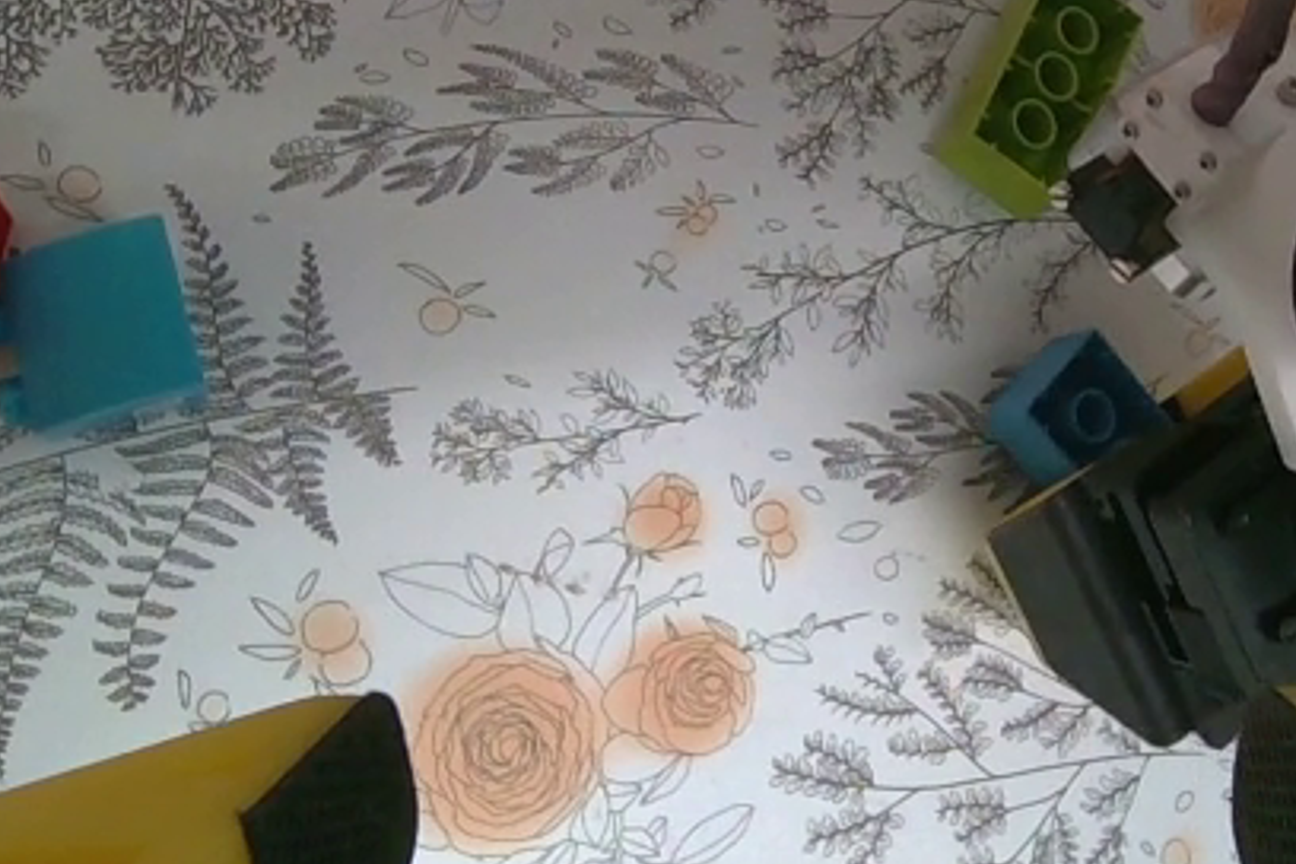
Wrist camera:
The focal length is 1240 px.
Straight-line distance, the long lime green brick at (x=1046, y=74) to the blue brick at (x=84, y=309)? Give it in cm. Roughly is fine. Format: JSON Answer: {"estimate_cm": 23}
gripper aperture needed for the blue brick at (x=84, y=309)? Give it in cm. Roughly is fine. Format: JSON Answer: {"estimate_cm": 3}
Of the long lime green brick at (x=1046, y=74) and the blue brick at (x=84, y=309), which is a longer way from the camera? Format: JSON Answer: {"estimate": "long lime green brick"}
